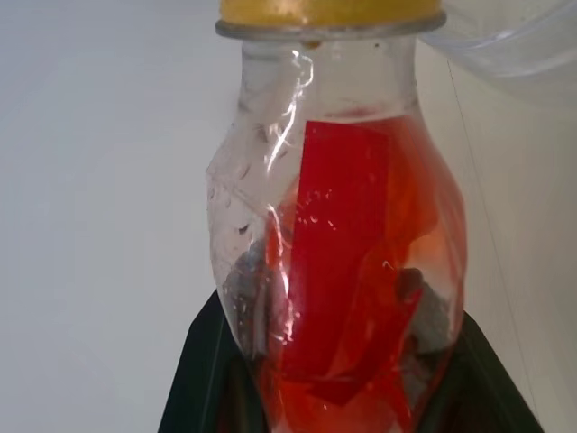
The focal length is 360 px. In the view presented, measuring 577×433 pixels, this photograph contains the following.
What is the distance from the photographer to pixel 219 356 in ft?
0.205

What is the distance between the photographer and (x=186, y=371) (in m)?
0.060

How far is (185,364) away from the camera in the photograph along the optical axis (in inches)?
2.41

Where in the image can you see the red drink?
(361, 270)

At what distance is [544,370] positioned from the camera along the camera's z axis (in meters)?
0.222

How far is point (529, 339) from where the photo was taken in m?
0.231

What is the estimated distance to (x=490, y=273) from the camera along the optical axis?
252 mm

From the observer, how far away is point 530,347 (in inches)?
9.07
